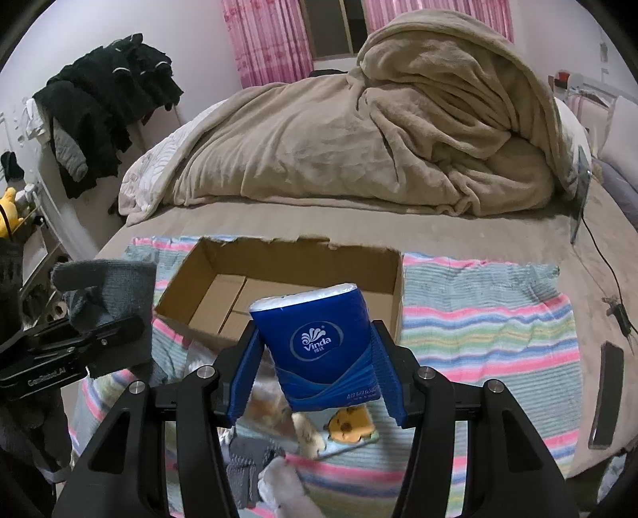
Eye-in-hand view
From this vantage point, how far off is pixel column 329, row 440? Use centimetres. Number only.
16.3

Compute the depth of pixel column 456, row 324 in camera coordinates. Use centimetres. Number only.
23.8

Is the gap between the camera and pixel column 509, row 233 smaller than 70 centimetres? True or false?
true

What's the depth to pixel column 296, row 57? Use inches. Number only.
78.1

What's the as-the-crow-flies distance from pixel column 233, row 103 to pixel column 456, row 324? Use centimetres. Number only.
75.2

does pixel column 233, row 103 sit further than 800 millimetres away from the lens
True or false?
false

